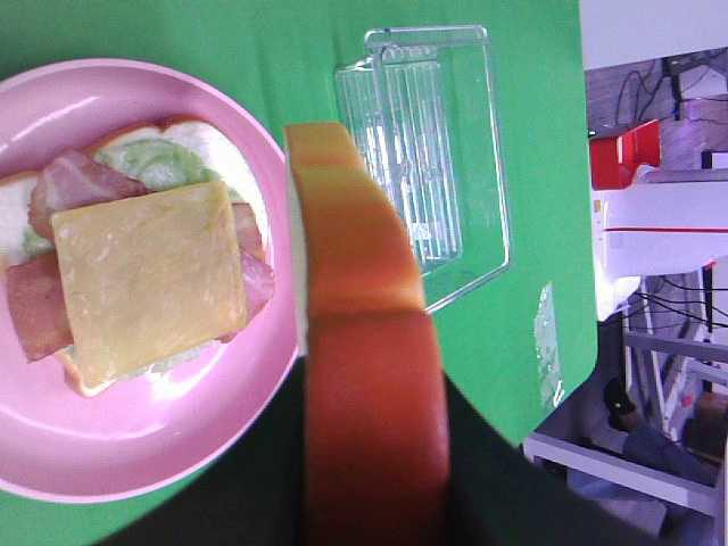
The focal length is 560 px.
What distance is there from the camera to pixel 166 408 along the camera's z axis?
308 mm

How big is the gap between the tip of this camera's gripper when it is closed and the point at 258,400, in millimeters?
220

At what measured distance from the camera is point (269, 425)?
8.8 centimetres

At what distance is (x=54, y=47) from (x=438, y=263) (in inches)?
12.61

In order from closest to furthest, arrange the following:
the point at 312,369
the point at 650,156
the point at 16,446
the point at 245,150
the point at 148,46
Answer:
the point at 312,369, the point at 16,446, the point at 148,46, the point at 245,150, the point at 650,156

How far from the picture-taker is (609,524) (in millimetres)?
62

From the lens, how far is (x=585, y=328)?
27.65 inches

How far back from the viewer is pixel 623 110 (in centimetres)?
246.2

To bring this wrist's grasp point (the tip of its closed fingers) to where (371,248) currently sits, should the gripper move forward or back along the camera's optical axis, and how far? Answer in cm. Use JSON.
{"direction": "back", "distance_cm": 2.6}

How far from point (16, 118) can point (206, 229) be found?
0.10 metres

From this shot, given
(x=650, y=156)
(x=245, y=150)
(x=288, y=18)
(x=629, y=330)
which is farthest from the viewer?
(x=629, y=330)

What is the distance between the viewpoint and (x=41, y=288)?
23.8cm

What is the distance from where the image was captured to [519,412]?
1.978 feet

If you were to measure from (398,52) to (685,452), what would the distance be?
188.3 centimetres

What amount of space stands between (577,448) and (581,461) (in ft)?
0.23

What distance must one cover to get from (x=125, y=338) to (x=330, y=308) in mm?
212

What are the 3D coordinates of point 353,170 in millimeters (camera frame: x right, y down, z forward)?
(-2, -18, 127)

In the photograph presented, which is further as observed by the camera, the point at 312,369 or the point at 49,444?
the point at 49,444

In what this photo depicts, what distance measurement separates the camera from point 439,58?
0.47 meters

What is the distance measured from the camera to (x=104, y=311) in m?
0.26

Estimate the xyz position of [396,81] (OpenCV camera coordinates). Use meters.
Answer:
(0.027, -0.128, 0.433)

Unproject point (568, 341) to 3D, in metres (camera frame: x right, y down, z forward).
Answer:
(0.246, 0.112, 0.672)

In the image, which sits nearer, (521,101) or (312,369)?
(312,369)

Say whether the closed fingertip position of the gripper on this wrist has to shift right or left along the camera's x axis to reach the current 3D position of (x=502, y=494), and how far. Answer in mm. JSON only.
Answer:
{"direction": "right", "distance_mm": 17}

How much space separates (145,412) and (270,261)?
0.349ft

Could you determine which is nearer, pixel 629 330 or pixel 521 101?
pixel 521 101

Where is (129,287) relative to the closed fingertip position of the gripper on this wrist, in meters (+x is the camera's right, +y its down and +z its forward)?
(-0.109, -0.013, 0.143)
